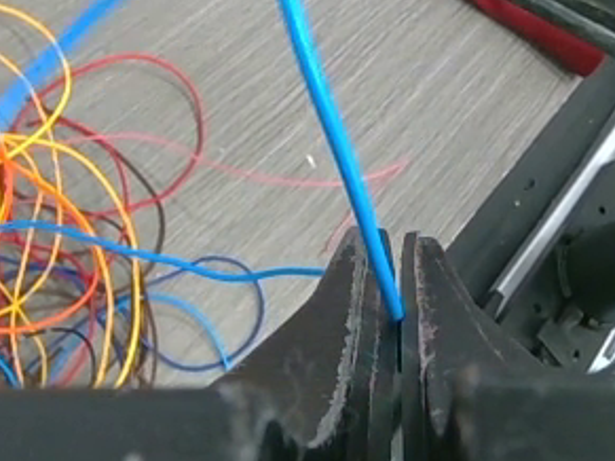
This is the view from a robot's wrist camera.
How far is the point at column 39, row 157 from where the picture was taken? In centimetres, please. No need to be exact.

41 centimetres

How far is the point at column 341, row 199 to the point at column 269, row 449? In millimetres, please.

442 millimetres

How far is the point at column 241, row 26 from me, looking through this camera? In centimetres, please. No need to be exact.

48 centimetres

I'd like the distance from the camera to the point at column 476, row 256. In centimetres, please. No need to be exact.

53 centimetres

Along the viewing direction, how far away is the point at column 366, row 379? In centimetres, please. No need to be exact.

9 centimetres

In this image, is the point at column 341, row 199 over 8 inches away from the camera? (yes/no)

Yes

